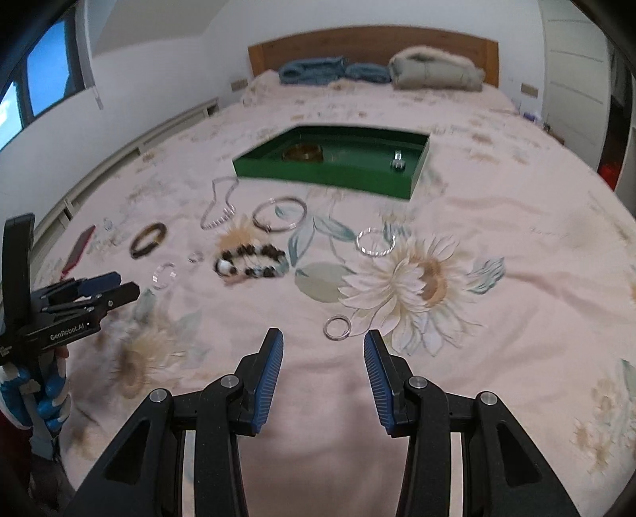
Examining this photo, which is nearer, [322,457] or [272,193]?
[322,457]

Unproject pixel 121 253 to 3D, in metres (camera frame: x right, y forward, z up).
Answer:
(-0.351, 0.317, 0.030)

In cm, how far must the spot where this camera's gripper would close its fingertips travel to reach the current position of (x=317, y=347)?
5.0

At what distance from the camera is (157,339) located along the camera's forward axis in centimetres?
19.3

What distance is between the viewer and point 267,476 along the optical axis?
115mm

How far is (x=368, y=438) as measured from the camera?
12.7cm

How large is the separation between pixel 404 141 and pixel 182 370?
0.501m

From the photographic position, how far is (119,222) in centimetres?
41.3

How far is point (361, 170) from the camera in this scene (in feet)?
0.945

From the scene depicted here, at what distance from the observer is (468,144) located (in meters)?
0.401

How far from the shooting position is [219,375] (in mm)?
166

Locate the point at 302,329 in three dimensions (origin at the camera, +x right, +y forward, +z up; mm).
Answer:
(-17, 186, -45)

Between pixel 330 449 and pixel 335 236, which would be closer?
pixel 330 449

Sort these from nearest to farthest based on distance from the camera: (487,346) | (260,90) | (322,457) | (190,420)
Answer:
(190,420), (322,457), (487,346), (260,90)

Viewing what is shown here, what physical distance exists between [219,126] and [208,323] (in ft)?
3.414

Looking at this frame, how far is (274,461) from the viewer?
122 millimetres

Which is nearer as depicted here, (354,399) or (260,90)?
(354,399)

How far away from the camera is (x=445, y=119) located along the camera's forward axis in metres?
0.556

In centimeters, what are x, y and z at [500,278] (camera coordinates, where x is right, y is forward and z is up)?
(16.3, 18.4, -0.6)

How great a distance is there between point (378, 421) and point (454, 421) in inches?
3.44

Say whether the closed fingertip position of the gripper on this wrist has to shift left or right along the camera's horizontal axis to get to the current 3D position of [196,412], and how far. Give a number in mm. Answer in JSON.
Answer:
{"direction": "left", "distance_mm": 43}

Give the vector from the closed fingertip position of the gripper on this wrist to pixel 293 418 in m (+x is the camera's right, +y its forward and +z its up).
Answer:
(-0.021, 0.012, -0.062)

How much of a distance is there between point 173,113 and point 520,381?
2169mm

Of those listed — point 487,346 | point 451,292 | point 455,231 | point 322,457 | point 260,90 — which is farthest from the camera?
point 260,90

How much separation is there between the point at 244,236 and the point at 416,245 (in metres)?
0.190

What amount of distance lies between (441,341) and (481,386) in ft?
0.157

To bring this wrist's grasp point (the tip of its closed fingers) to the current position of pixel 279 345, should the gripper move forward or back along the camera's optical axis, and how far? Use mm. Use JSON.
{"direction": "back", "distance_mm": 21}
